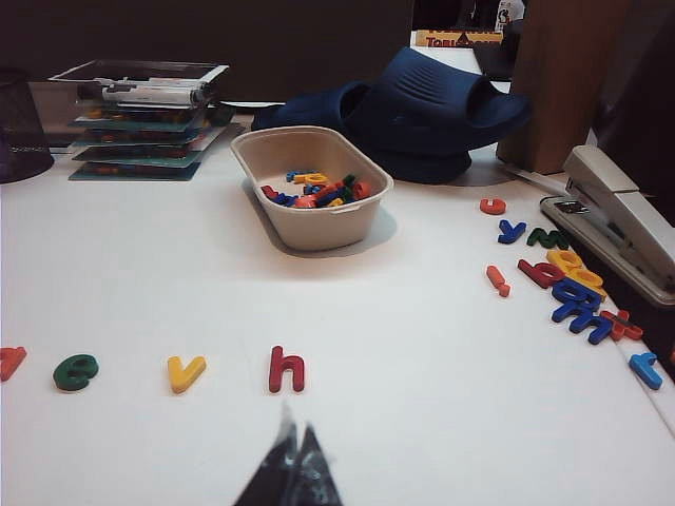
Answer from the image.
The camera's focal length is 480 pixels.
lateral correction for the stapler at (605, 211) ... right: 0.212 m
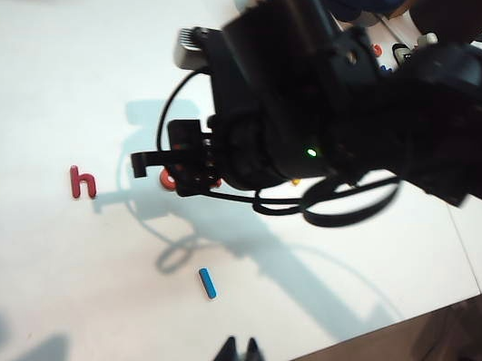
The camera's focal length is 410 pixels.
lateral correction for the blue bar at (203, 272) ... left: 0.072 m
